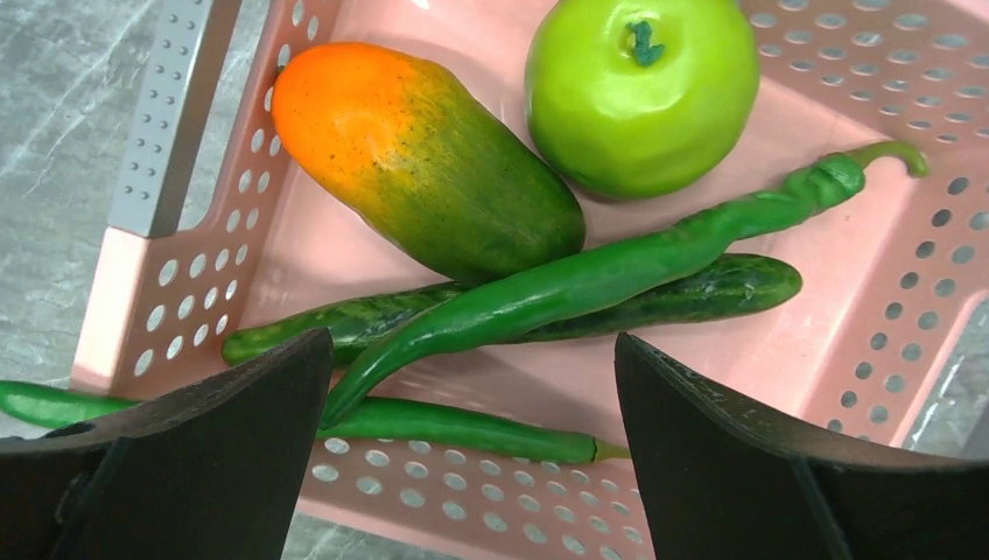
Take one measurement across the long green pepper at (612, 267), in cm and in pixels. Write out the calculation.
Physical span ≈ 2.0 cm
Opposite edges: (603, 245), (625, 299)
Span in the image = √((625 − 603)² + (299 − 245)²) = 58 px
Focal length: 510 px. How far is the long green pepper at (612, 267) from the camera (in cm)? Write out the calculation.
Distance = focal length × physical span ÷ span in the image = 510 × 2.0 ÷ 58 = 17.6 cm
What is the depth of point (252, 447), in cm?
10.0
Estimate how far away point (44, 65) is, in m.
0.196
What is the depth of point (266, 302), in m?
0.217
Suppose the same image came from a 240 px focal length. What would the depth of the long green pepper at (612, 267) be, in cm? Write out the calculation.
Distance = focal length × physical span ÷ span in the image = 240 × 2.0 ÷ 58 = 8.3 cm
